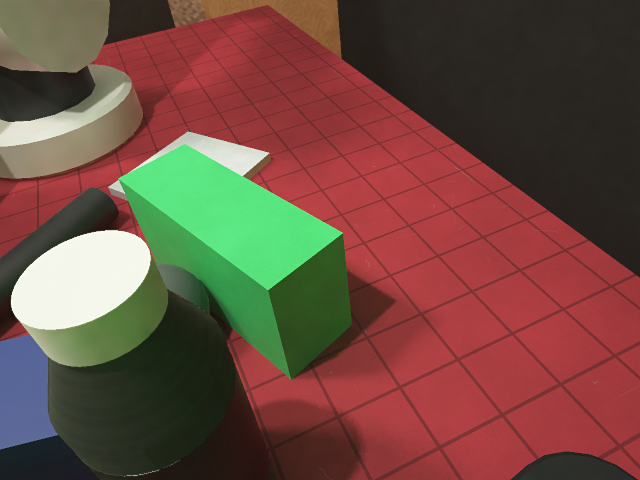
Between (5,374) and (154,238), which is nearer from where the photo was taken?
(5,374)

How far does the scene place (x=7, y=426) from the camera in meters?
0.163

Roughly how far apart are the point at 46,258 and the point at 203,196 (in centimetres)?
11.6

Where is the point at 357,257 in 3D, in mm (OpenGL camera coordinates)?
(21, -10, -273)

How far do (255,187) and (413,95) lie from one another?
0.401m

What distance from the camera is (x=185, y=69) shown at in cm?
49.9

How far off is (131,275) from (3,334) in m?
0.199

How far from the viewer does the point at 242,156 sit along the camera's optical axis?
352 mm

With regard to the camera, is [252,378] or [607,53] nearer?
[252,378]

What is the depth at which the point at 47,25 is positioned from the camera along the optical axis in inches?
12.79

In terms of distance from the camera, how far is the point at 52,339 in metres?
0.101

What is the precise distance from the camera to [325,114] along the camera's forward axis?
15.68 inches

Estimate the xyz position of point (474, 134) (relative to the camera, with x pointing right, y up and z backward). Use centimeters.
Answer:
(15.4, 10.5, -49.5)

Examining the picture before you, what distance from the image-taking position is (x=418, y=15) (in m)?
0.512

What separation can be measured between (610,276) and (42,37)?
365mm

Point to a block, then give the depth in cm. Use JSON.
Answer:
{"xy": [246, 254], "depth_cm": 19.6}

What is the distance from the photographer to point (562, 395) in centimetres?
20.1

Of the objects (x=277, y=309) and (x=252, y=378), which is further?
(x=252, y=378)
